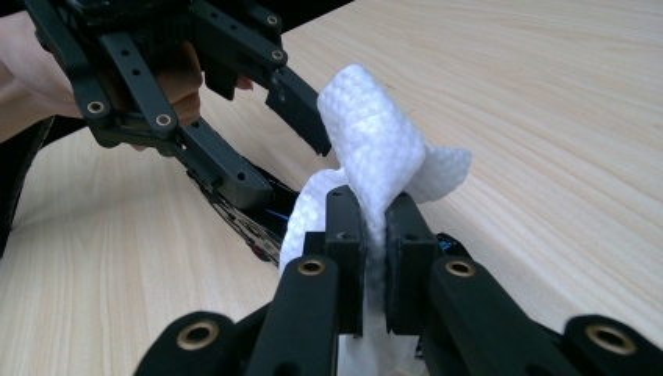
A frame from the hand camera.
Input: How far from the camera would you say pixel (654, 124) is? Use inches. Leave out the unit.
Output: 8.0
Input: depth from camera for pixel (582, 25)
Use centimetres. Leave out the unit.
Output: 29.6
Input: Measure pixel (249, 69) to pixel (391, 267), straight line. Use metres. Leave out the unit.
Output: 0.121
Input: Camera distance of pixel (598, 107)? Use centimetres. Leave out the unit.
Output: 22.5
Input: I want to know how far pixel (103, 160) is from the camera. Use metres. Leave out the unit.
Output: 0.335
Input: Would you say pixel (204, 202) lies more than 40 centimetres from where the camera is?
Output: No
